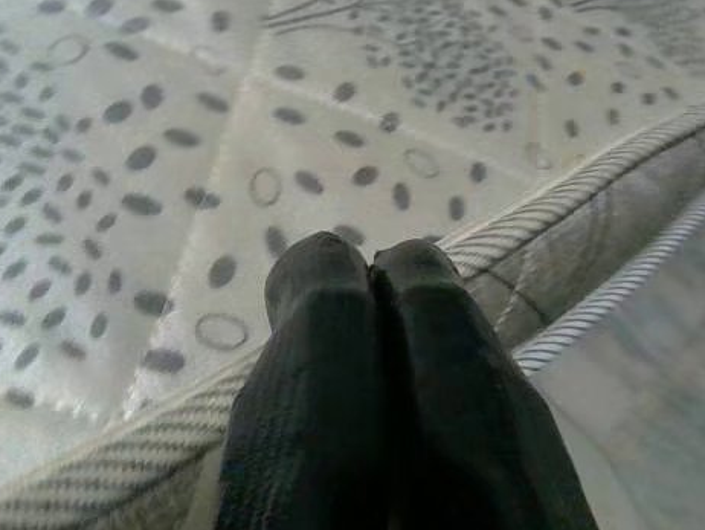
Tell me the distance from the camera to pixel <215, 81>.
about 16.7 centimetres
At what distance from the camera does pixel <208, 429> appear?
about 12.5 centimetres
Please report the distance between the lens and pixel <46, 182>.
about 13.4 centimetres
what is distance of pixel <98, 235> to the camera
about 13.4 centimetres
Is the distance from the camera to pixel <115, 440> greater than the distance to pixel <182, 150>? (yes/no)
no
Pixel <382, 66> is how far from the camera?
about 19.9 centimetres
What's the distance between pixel <98, 235> and pixel <382, 66>?
about 10.9 centimetres
